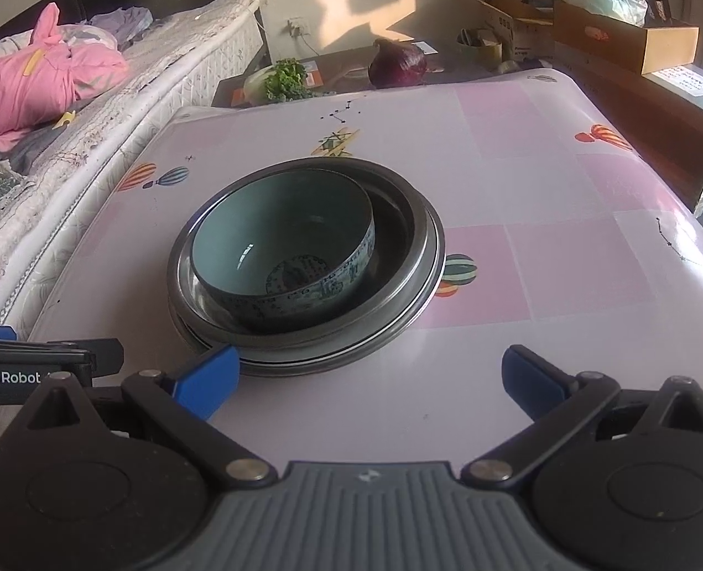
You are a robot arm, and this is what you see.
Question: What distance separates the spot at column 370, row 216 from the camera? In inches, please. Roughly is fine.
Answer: 9 inches.

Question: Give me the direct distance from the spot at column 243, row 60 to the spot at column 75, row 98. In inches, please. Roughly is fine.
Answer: 31 inches.

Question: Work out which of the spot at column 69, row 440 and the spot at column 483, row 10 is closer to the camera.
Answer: The spot at column 69, row 440.

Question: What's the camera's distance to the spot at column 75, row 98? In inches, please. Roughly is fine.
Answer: 26 inches.

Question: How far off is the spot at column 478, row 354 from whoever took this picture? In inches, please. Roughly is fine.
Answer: 10 inches.

